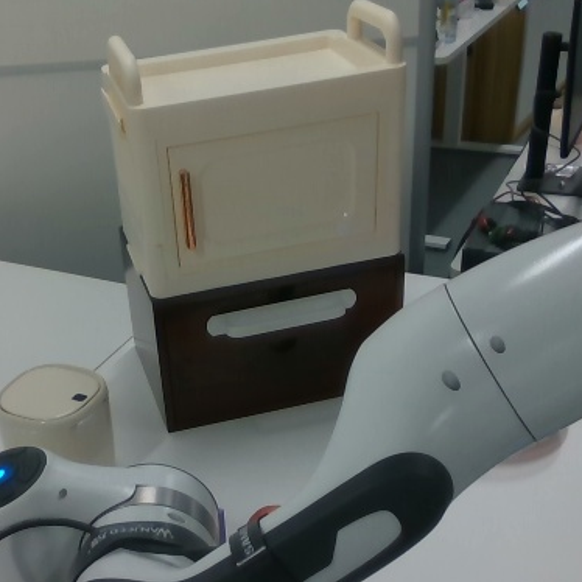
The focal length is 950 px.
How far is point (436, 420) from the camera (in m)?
0.53
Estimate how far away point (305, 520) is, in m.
0.53
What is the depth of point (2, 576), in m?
0.62
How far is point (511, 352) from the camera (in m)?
0.52
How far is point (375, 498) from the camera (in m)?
0.52
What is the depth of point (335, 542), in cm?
52.8
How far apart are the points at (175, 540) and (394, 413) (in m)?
0.16
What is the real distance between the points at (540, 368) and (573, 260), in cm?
6.2
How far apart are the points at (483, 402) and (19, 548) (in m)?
0.30
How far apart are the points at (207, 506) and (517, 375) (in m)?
0.23
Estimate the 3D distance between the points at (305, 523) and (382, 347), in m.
0.12
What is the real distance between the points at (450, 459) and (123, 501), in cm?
21.5
